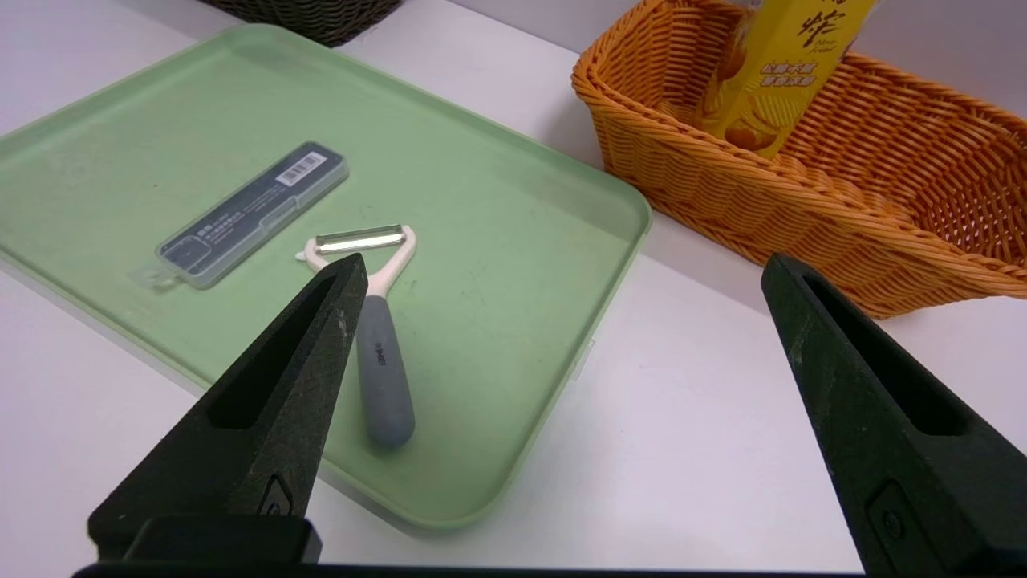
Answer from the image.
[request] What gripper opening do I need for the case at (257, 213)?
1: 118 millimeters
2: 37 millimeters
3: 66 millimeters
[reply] 2
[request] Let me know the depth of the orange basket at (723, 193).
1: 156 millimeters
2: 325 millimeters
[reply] 2
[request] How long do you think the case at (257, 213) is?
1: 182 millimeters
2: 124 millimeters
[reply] 2
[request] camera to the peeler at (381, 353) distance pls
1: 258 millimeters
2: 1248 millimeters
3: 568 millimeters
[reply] 1
